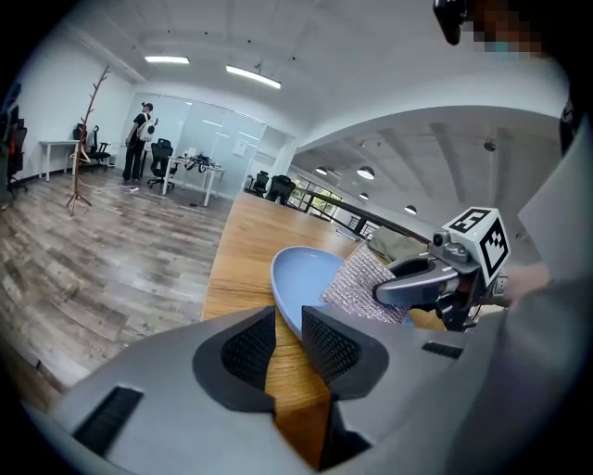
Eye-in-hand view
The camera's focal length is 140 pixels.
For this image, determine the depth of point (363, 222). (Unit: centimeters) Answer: about 130.0 cm
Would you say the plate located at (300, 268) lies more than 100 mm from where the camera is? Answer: yes
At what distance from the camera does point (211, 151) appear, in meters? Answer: about 3.081 m
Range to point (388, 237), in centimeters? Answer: about 75.2 cm
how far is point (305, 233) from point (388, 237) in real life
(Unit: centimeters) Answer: about 57.6 cm
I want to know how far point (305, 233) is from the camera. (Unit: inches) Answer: about 20.9 in
